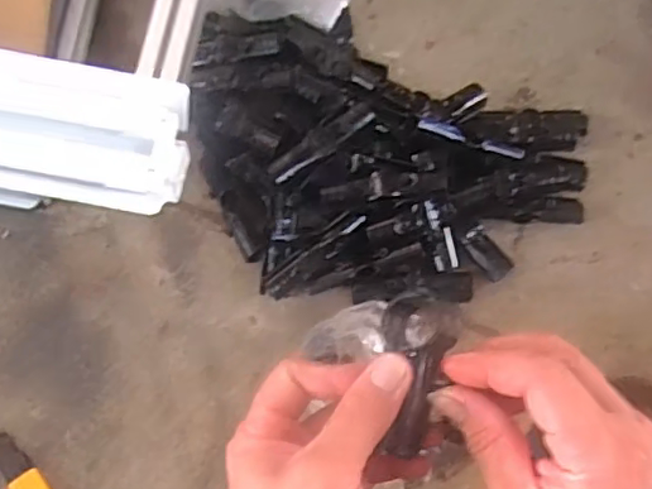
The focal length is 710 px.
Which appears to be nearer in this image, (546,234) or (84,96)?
(84,96)

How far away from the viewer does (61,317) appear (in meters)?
0.763

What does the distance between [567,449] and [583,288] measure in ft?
1.836

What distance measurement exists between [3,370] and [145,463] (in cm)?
18.6

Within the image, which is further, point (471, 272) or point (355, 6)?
point (355, 6)

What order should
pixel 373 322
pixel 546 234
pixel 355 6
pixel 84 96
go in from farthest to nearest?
pixel 355 6 → pixel 546 234 → pixel 373 322 → pixel 84 96

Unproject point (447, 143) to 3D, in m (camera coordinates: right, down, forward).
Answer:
(0.132, -0.106, 0.793)

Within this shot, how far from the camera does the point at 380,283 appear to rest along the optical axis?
765mm

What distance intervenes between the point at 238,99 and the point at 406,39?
23.5cm

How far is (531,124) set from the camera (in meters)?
0.854

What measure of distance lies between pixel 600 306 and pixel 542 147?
196 mm

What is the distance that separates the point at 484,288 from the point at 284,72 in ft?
1.128

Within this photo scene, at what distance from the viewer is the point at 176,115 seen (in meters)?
0.647

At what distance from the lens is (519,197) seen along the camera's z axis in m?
0.815

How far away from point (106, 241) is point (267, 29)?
31.9cm

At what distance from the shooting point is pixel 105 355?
749 mm

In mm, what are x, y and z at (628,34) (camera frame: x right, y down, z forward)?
(379, -256, 936)

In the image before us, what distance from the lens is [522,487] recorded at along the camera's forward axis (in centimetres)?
30.2

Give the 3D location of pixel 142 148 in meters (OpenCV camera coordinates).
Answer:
(-0.159, -0.080, 0.627)

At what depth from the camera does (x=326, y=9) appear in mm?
888

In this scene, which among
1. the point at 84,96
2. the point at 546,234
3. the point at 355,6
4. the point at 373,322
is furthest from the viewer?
the point at 355,6

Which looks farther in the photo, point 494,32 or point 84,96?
point 494,32

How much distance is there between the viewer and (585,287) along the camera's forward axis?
0.810 meters
